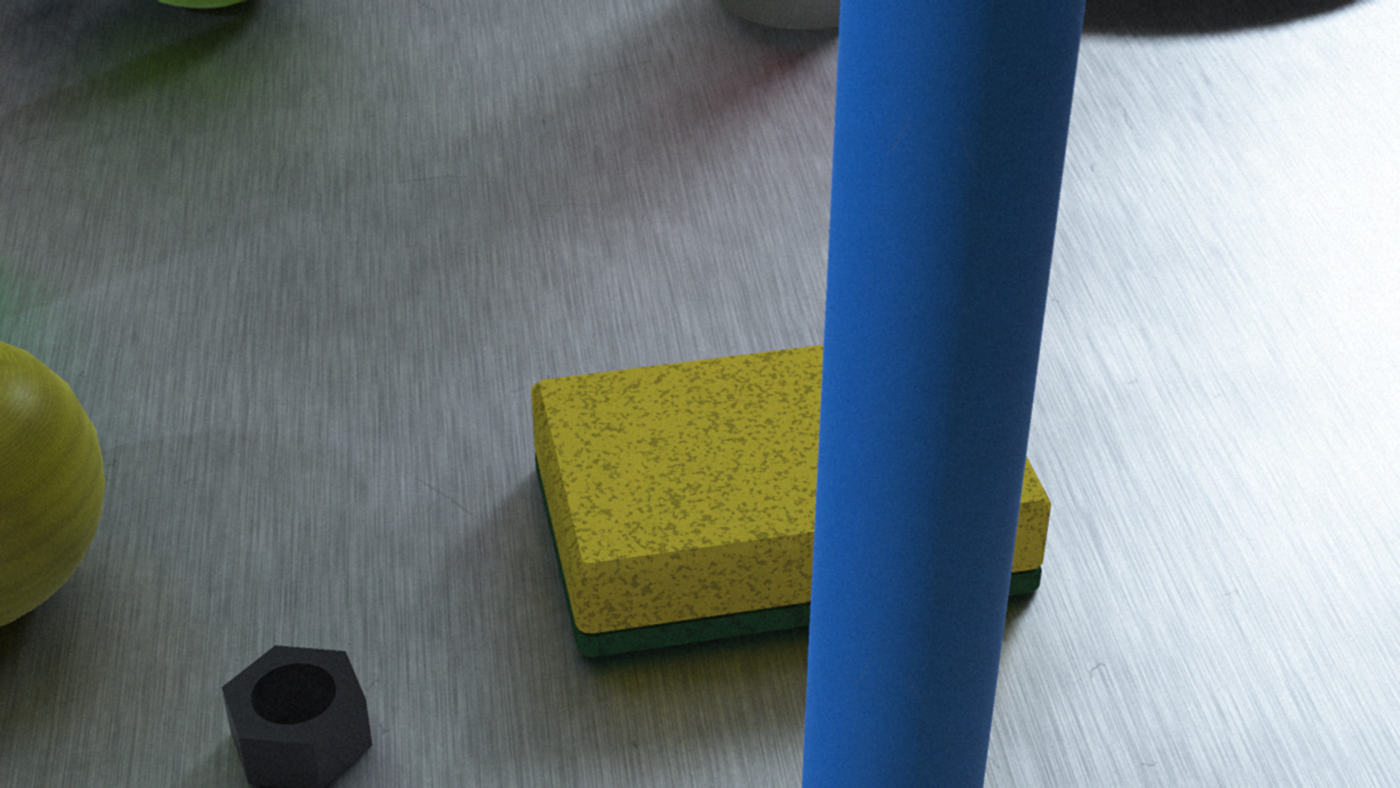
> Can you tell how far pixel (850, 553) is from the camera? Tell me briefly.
Maybe 9.5 in.
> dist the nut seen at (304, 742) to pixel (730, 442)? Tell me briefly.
Straight line: 4.5 in.
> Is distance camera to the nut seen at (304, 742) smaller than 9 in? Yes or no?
no
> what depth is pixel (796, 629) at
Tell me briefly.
17.5 in, roughly.
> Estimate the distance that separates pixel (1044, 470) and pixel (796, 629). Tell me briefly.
It comes to 3.2 in.
